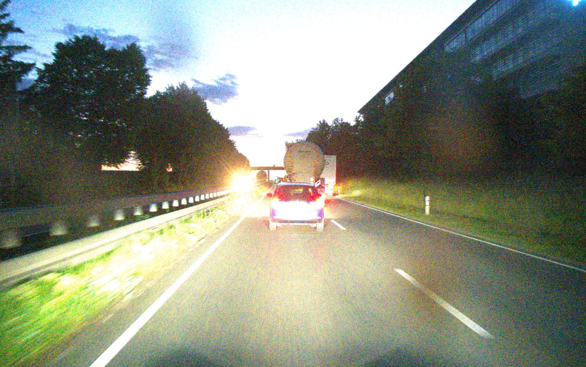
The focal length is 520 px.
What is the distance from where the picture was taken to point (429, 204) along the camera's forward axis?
2911 cm

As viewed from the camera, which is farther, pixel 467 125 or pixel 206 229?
pixel 467 125

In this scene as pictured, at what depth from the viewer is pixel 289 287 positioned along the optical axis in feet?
24.8

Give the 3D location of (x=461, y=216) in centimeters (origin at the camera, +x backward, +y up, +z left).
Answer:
(-2153, -130, -692)

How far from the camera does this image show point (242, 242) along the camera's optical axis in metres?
13.0

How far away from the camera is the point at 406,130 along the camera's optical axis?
53.5 metres

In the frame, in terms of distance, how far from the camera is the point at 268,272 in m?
8.81

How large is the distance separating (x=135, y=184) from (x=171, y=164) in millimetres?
16279

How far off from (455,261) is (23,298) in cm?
799

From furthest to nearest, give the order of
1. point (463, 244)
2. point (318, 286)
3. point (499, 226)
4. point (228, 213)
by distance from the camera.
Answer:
point (228, 213) > point (499, 226) > point (463, 244) > point (318, 286)

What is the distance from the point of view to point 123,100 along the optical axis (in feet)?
153

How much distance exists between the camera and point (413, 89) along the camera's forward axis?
5205 centimetres

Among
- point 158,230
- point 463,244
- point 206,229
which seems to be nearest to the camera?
point 158,230

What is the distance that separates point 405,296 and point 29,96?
137ft

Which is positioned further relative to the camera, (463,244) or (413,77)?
(413,77)

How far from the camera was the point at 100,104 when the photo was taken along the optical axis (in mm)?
44605

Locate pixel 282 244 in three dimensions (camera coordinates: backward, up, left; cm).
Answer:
(-1278, -141, 25)

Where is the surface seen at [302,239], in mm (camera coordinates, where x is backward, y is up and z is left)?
(-13695, -1402, -254)

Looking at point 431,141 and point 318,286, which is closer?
point 318,286

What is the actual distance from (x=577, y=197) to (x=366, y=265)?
11093 millimetres

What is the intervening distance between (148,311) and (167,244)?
3624 millimetres

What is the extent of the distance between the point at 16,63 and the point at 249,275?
1588 inches

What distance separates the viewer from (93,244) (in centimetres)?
731
